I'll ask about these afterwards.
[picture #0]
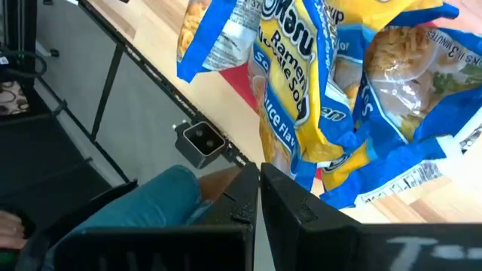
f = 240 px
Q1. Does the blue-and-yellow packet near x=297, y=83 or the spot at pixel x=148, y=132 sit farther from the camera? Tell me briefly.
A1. The spot at pixel x=148, y=132 is deeper.

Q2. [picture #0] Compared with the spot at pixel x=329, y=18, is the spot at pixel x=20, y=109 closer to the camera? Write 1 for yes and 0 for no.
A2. 0

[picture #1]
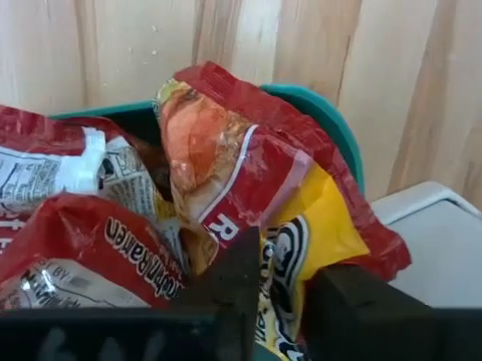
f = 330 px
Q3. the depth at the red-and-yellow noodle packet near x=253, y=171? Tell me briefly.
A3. It's roughly 0.091m from the lens.

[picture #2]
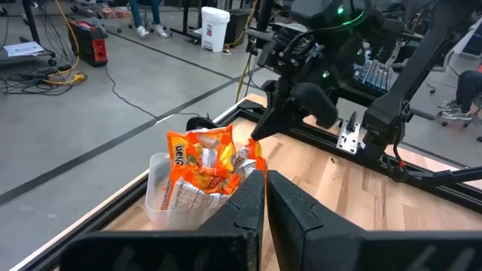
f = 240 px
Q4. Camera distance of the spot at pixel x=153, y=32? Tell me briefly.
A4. Depth: 4.249m.

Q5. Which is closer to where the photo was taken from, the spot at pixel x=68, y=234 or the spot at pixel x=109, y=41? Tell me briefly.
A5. The spot at pixel x=68, y=234, I think.

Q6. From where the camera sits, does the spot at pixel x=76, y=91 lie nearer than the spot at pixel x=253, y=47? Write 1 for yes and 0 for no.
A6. 0

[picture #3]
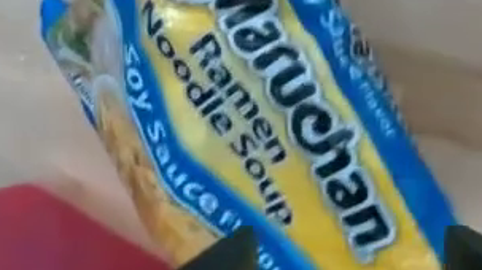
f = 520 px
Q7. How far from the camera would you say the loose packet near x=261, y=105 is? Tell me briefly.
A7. Its depth is about 0.133m.

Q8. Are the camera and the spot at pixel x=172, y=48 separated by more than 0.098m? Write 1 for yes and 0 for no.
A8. 1

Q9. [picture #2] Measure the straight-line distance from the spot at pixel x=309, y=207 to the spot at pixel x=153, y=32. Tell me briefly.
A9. Estimated: 4.845m.

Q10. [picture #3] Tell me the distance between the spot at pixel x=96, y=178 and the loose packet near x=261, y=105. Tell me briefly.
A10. approx 0.133m

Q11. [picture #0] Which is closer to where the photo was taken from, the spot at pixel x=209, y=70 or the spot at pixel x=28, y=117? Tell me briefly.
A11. The spot at pixel x=209, y=70 is closer.

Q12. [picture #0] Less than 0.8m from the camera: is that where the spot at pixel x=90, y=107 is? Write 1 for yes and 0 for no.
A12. 0

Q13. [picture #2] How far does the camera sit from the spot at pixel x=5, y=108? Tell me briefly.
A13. That's 1.907m.

